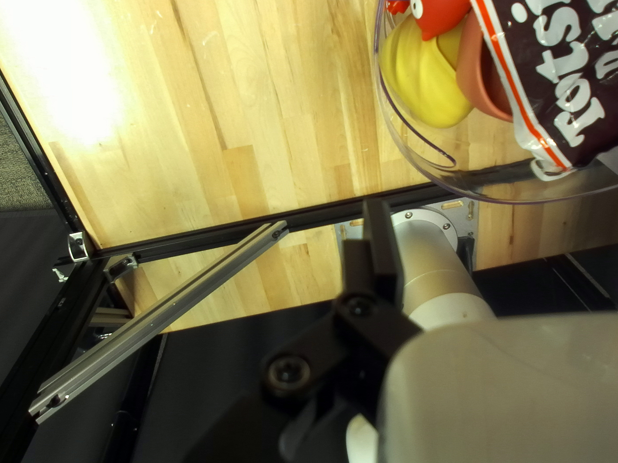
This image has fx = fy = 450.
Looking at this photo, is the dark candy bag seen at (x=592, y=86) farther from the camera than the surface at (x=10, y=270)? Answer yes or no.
No.
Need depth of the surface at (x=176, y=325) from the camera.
About 0.649 meters.
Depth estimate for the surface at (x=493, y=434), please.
About 0.062 meters.
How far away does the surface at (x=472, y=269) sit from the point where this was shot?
About 0.638 meters.
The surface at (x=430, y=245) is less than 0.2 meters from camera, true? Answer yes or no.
No.
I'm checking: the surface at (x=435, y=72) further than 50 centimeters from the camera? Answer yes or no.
No.
